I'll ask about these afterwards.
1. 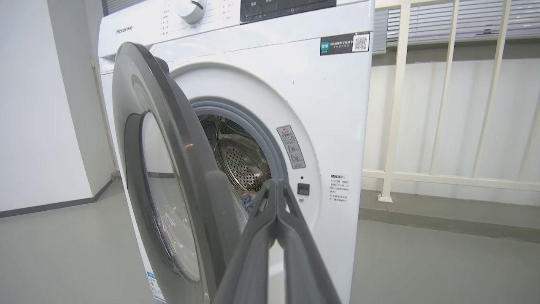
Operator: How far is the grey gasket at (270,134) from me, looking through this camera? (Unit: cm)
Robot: Roughly 37.2 cm
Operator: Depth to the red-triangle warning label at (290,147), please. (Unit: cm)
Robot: Roughly 36.2 cm
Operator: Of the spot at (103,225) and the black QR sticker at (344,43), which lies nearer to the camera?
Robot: The black QR sticker at (344,43)
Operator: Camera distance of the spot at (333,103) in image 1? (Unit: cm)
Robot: Roughly 31.2 cm
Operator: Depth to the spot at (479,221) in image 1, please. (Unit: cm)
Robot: Roughly 86.8 cm
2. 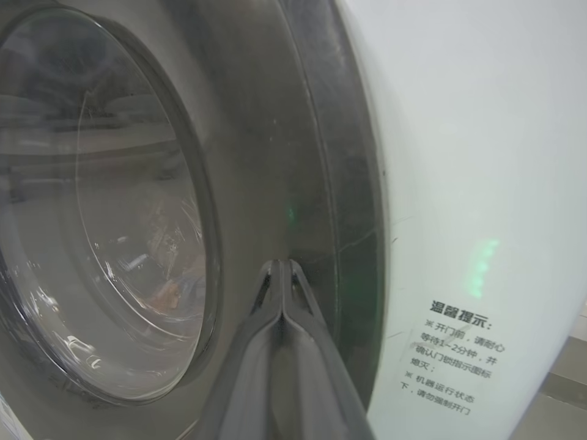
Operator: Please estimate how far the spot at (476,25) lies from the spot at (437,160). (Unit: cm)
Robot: Roughly 3.5 cm
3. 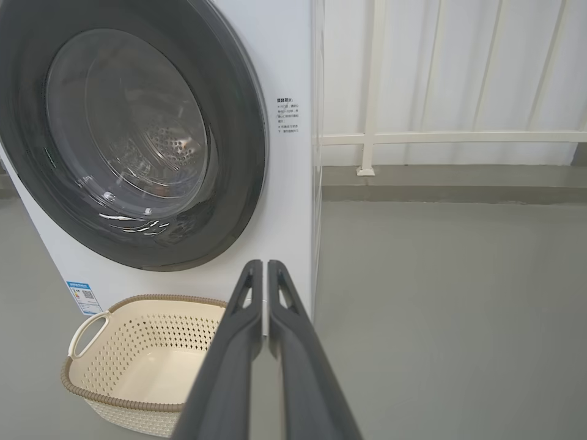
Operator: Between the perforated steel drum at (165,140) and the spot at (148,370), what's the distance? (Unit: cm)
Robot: Roughly 45.2 cm
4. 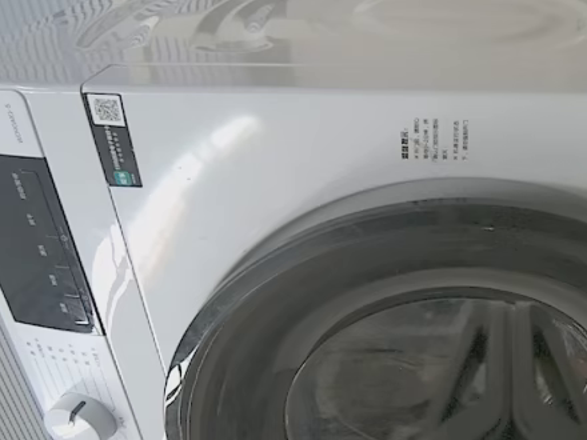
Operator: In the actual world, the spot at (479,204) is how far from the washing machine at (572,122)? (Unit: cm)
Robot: Roughly 8.1 cm
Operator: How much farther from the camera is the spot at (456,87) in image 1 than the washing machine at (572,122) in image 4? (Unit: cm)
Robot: 51.0 cm
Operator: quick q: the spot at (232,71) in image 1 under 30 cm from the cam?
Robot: No
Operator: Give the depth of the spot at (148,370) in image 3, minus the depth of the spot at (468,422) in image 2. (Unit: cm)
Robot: 47.2 cm
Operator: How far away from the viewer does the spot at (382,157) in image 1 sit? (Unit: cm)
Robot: Roughly 104.9 cm
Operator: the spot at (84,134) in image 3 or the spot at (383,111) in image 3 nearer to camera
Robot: The spot at (84,134) in image 3
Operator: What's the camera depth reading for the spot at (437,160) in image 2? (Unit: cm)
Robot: Roughly 8.6 cm
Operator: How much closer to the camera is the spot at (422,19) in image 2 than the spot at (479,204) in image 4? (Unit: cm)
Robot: 31.2 cm
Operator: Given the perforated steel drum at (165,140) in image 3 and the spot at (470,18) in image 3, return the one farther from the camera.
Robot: The spot at (470,18) in image 3
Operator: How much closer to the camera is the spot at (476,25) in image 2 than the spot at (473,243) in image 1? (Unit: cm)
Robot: 75.9 cm
